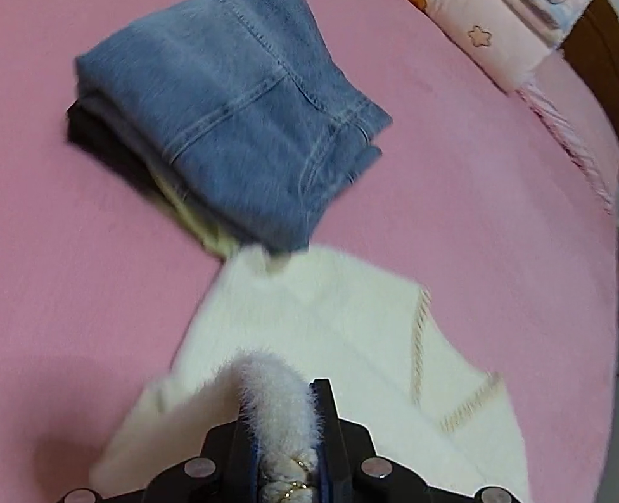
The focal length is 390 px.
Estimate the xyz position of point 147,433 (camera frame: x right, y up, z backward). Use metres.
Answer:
(-0.118, -0.132, -0.246)

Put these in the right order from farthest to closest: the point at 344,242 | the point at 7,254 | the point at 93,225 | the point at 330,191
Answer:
the point at 344,242 > the point at 330,191 > the point at 93,225 > the point at 7,254

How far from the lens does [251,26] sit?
1.200 ft

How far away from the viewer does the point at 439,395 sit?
1.384 ft

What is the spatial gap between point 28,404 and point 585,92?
175.2 centimetres

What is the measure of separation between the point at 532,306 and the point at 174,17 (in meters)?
0.691

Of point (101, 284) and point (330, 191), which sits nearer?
point (101, 284)

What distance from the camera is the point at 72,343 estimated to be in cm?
26.0

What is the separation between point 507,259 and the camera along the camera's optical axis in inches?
24.74

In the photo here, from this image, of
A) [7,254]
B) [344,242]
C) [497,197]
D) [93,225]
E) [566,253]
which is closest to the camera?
[7,254]

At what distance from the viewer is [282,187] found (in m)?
0.331

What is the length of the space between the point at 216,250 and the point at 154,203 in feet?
0.246

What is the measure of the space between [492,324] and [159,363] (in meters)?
0.470

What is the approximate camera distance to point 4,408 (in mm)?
210

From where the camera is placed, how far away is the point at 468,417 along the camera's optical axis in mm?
433

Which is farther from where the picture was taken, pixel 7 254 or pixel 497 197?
pixel 497 197

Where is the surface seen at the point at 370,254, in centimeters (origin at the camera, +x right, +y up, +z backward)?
(7.1, -0.3, -45.3)

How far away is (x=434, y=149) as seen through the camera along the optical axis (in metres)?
0.628

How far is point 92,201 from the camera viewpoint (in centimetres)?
31.4

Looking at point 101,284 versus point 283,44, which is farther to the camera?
point 283,44

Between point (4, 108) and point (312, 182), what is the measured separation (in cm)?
33.6

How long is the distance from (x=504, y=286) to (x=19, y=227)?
2.170 feet

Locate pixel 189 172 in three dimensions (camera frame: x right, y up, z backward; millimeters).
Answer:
(-96, 65, -301)
